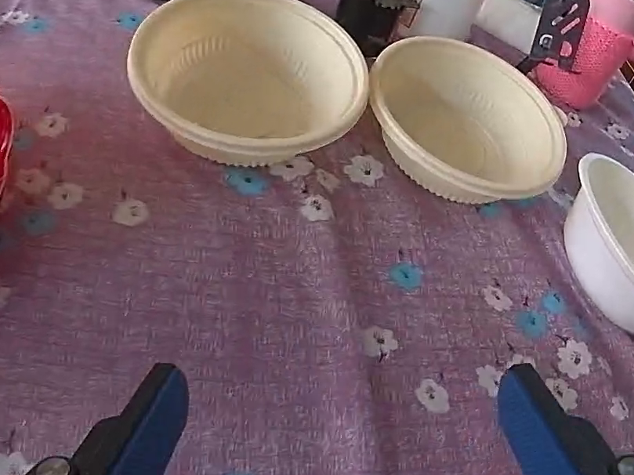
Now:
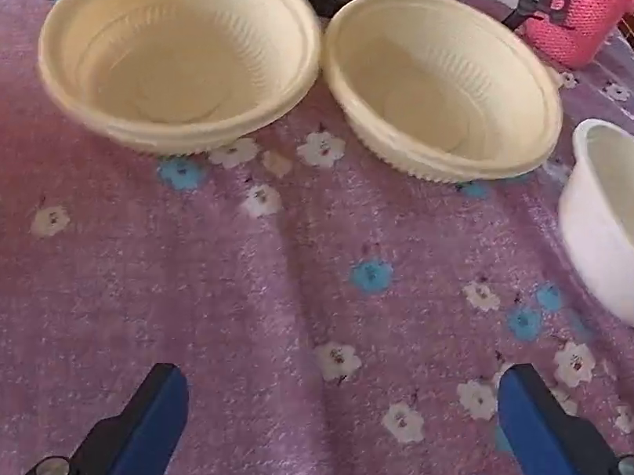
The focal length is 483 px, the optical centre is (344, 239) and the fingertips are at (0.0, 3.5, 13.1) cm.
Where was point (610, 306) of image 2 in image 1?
[606, 313]
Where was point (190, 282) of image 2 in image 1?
[257, 271]
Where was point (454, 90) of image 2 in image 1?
[474, 124]
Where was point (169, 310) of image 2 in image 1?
[239, 293]
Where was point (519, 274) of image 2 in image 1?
[528, 282]
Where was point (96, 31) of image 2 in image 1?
[173, 52]
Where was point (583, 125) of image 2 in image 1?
[586, 158]
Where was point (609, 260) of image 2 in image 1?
[606, 274]
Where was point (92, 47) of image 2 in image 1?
[170, 65]
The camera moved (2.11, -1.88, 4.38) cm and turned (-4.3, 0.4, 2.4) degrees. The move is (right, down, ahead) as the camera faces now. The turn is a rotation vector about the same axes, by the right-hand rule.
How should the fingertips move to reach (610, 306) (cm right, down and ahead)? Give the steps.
In image 1: (606, 313)
Lens distortion: large, but it has little effect on this depth
Without the rotation = (606, 313) rotated by (4.3, -0.4, -2.4) degrees = (602, 265)
Parallax in y = 265 - 306 = -41 px
Pixels from centre = 265 - 239 = 26 px
Depth = (focal length * move down - pixels from centre * move ahead) / parallax = (483 * (-1.88) - 26 * 4.38) / (-41) = (-908.04 - 113.88) / (-41) = -1021.92 / (-41) = 24.9 cm
Right of the camera: about 15.5 cm
Down from the camera: about 3.9 cm
Offset = (right, down, depth) - fingertips = (15.5, 3.9, 24.9) - (0.0, 3.5, 13.1) = (15.5, 0.4, 11.8) cm
Is that point where the fingertips would close? no
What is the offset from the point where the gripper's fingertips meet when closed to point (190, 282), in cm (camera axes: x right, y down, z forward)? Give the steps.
In image 1: (257, 271)
Lens distortion: too large to triangulate
Estimated depth: about 20.3 cm
Right of the camera: about -6.7 cm
Down from the camera: about 1.9 cm
Offset = (right, down, depth) - fingertips = (-6.7, 1.9, 20.3) - (0.0, 3.5, 13.1) = (-6.7, -1.6, 7.2) cm
Is that point where the fingertips would close? no
